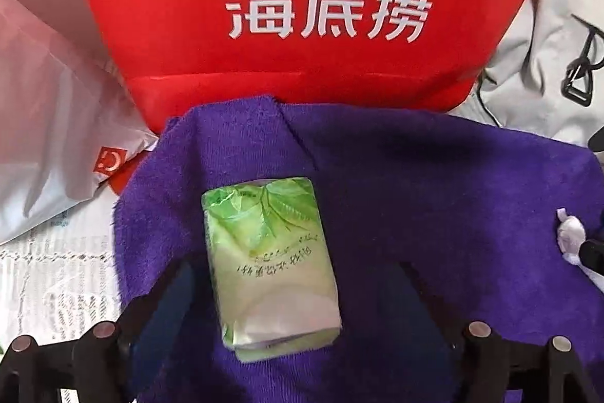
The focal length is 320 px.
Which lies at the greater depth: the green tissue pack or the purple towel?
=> the purple towel
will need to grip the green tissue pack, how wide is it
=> approximately 2.1 inches
